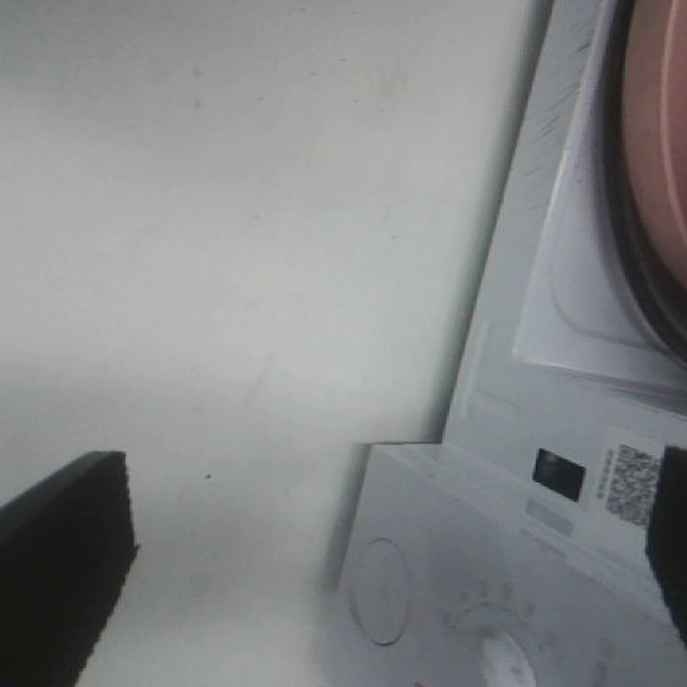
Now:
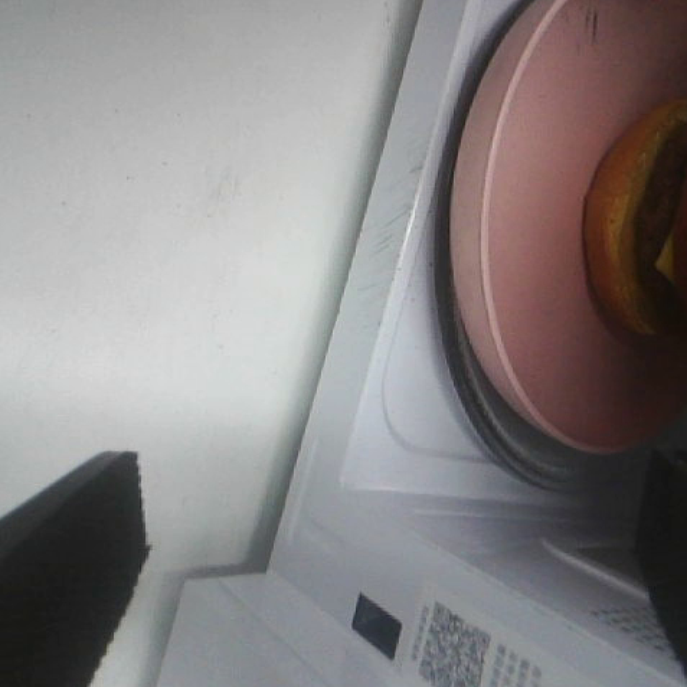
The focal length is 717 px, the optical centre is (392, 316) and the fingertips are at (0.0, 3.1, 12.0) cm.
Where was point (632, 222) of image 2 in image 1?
out of view
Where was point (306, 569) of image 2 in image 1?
[481, 435]
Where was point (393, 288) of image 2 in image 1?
[562, 168]
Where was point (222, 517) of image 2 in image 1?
[398, 397]
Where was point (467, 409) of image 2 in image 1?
[634, 292]
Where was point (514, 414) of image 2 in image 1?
[685, 293]
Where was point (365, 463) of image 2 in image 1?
[536, 337]
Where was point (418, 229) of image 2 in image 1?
[586, 107]
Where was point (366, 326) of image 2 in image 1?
[534, 207]
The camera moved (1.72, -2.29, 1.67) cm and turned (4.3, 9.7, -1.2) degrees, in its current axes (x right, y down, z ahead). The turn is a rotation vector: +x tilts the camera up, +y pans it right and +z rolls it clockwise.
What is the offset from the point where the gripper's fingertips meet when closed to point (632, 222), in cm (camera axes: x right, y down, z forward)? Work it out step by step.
In image 1: out of view, so can't triangulate
Depth ≈ 30.5 cm
Right of the camera = (x − centre x) × depth ÷ focal length = (632 − 392) × 30.5 ÷ 717 = 10.2 cm
Down from the camera = (y − centre y) × depth ÷ focal length = (222 − 316) × 30.5 ÷ 717 = -4.0 cm
Offset = (right, down, depth) − fingertips = (10.2, -4.0, 30.5) − (0.0, 3.1, 12.0) = (10.2, -7.1, 18.5) cm
Would closing now pinch that exact spot? no
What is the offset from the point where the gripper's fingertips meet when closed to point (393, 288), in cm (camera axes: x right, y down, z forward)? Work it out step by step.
In image 1: (562, 168)
Lens distortion: small
Corrected for the turn = (562, 168) rotated by (-4.3, -9.7, 1.2) degrees = (439, 229)
Disparity in y = 229 − 288 = -59 px
Pixels from centre = 229 − 316 = -87 px
Depth = (focal length × move down − pixels from centre × move ahead) ÷ disparity = (717 × (-2.29) − (-87) × 1.67) ÷ (-59) = (-1641.93 − (-145.29)) ÷ (-59) = -1496.64 ÷ (-59) = 25.4 cm
Right of the camera = (x − centre x) × depth ÷ focal length = (393 − 392) × 25.4 ÷ 717 = 0.0 cm
Down from the camera = (y − centre y) × depth ÷ focal length = (288 − 316) × 25.4 ÷ 717 = -1.0 cm
Offset = (right, down, depth) − fingertips = (0.0, -1.0, 25.4) − (0.0, 3.1, 12.0) = (0.0, -4.1, 13.4) cm
Would closing now pinch that exact spot? no
